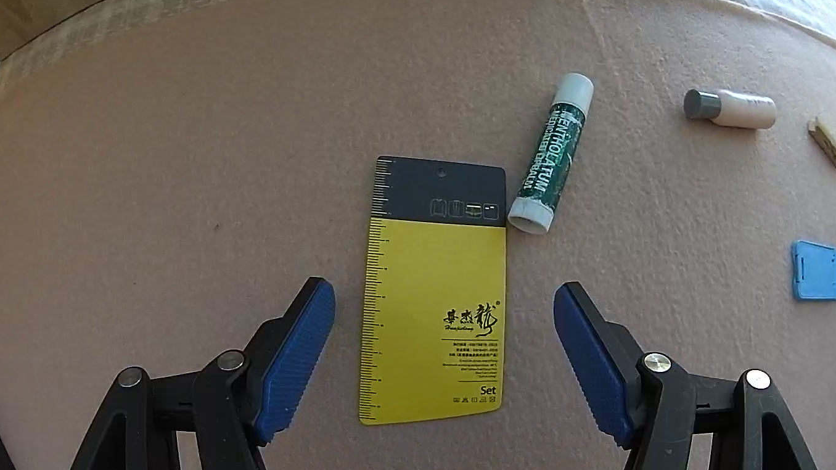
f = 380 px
Test: the flat glossy yellow card width greater than 8.1 cm? Answer yes or no.
No
